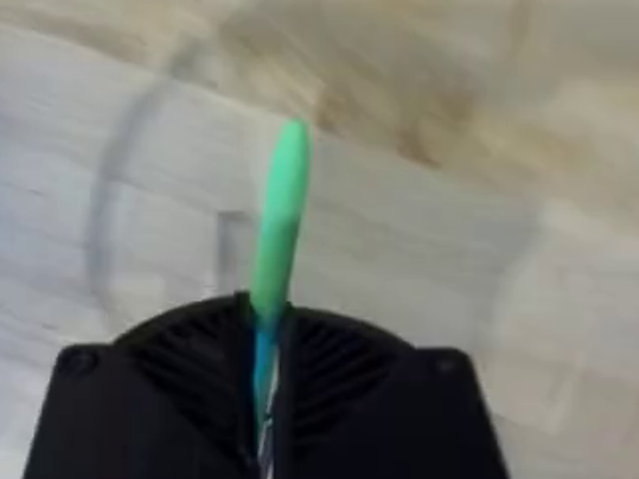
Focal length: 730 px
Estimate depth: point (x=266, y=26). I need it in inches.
about 11.2 inches
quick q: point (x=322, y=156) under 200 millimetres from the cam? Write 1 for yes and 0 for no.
0
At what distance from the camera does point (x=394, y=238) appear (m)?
about 0.310 metres
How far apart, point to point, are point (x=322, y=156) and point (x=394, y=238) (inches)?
about 1.8 inches
